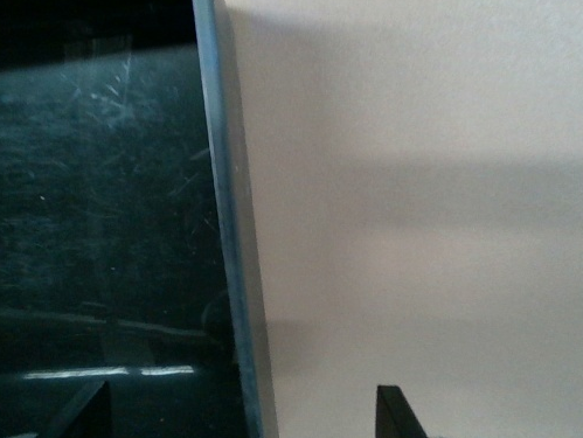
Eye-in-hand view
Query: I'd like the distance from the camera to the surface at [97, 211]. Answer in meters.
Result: 0.206 m
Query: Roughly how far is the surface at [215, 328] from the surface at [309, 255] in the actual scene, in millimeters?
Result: 60 mm
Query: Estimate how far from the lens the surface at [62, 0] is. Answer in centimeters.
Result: 16.9 cm
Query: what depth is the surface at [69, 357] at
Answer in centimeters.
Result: 22.6 cm
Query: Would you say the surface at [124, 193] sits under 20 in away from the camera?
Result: Yep
